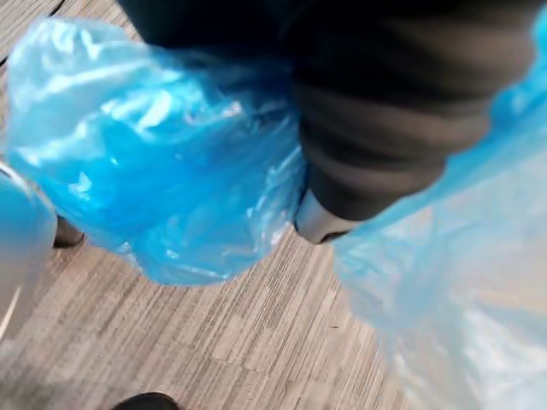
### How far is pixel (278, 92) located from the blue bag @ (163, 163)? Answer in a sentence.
My estimate is 40 millimetres.

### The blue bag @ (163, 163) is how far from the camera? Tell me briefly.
77 millimetres from the camera.

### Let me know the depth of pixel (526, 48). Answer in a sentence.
The depth is 42 millimetres.

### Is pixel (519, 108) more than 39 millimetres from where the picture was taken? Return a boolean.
true

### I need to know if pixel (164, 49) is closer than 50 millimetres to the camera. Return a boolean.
false

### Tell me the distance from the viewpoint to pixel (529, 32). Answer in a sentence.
It's 41 millimetres away.

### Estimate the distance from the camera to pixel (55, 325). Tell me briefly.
Around 460 millimetres.

